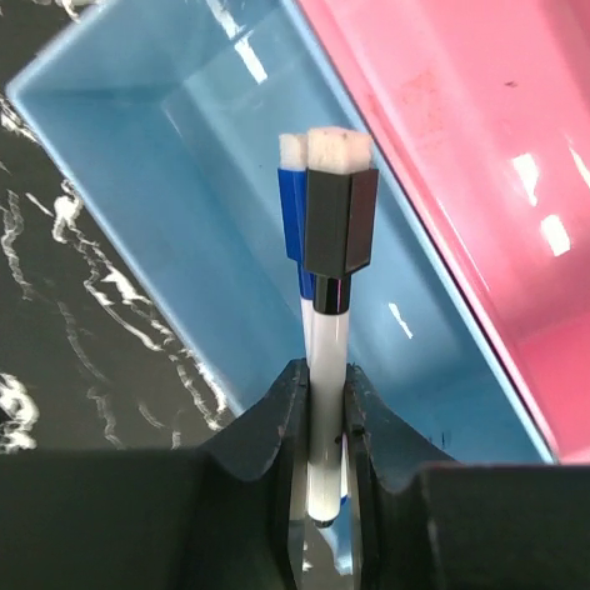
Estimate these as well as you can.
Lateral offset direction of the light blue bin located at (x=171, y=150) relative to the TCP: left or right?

Left

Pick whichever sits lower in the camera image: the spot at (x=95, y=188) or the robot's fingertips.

The robot's fingertips

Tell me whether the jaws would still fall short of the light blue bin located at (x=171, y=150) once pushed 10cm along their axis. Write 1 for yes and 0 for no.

0

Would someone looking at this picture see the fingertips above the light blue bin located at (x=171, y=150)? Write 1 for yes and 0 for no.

0

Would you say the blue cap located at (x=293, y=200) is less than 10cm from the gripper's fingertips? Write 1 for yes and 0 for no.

1

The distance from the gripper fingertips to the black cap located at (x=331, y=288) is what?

4.8cm

